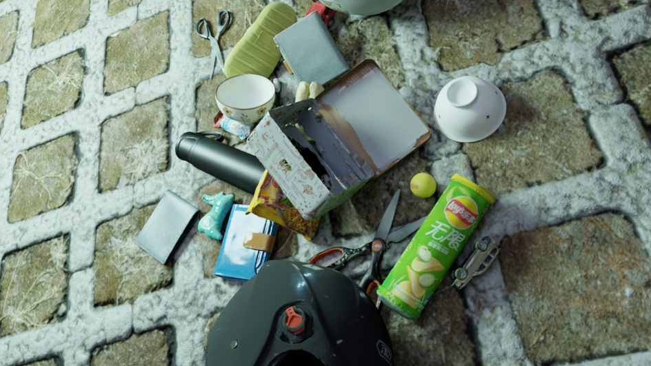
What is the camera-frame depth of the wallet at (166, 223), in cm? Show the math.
Opposite edges: (184, 199), (148, 253)
True size across the view: about 12.3 cm
Size in pixels = sqrt((184 - 148)^2 + (253 - 199)^2) = 65 px
Focal length: about 630 px
Depth = focal length * true size / size in pixels = 630 * 12.3 / 65 = 119.2 cm
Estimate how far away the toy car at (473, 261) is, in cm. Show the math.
Opposite edges: (494, 240), (456, 288)
True size across the view: about 8.9 cm
Size in pixels = sqrt((494 - 456)^2 + (288 - 240)^2) = 61 px
Depth = focal length * true size / size in pixels = 630 * 8.9 / 61 = 91.9 cm
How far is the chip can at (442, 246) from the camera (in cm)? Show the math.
Opposite edges: (478, 184), (393, 311)
True size across the view: about 22.4 cm
Size in pixels = sqrt((478 - 393)^2 + (311 - 184)^2) = 153 px
Depth = focal length * true size / size in pixels = 630 * 22.4 / 153 = 92.2 cm
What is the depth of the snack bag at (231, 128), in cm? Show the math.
Opposite edges: (213, 120), (250, 132)
True size across the view: about 7.6 cm
Size in pixels = sqrt((250 - 213)^2 + (132 - 120)^2) = 39 px
Depth = focal length * true size / size in pixels = 630 * 7.6 / 39 = 122.8 cm
